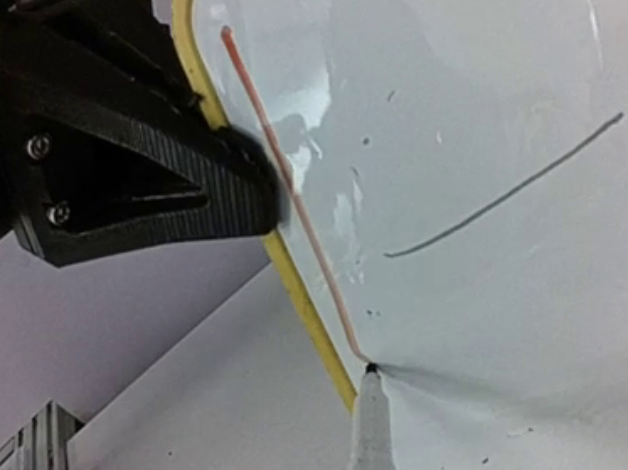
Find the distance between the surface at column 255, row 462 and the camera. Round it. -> About 0.42 m.
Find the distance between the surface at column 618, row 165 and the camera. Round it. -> About 0.08 m.
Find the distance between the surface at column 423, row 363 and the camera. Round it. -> About 0.13 m.
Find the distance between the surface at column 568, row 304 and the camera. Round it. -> About 0.10 m.
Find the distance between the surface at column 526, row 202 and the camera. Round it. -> About 0.09 m.
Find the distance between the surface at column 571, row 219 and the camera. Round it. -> About 0.09 m.
